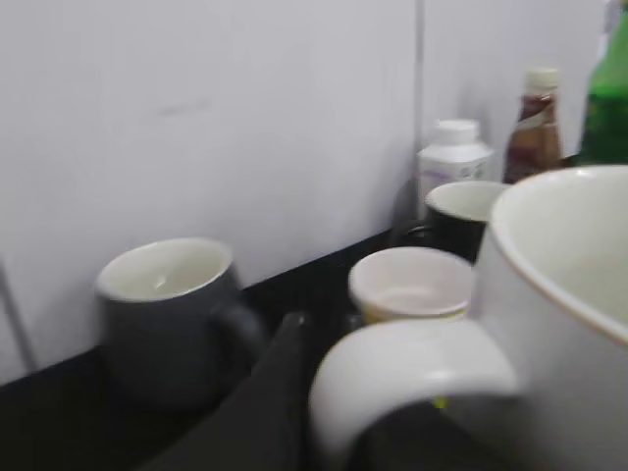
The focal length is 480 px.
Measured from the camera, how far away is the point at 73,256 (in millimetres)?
340

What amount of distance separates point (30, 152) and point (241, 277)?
0.635 ft

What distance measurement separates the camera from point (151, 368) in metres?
0.284

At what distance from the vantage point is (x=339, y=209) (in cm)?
48.7

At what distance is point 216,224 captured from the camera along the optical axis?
0.404 metres

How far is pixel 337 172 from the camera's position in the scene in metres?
0.472

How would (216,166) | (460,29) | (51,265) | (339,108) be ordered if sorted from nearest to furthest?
(51,265), (216,166), (339,108), (460,29)

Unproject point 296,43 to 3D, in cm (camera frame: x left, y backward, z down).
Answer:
(1.5, -40.8, -14.8)

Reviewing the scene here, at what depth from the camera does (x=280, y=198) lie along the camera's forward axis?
0.438 meters

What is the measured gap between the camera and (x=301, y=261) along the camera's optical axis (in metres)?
0.473

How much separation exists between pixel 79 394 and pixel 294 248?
0.216 metres

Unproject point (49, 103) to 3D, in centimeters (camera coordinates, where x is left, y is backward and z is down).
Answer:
(16.7, -30.8, -7.3)

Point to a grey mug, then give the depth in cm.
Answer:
[167,309], 27.3 cm

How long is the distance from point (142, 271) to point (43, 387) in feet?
0.331

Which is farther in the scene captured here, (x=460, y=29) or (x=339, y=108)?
(x=460, y=29)

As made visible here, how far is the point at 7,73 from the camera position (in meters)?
0.290

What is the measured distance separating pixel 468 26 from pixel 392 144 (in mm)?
163

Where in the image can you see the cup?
(563, 324)

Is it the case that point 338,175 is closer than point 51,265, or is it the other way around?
point 51,265
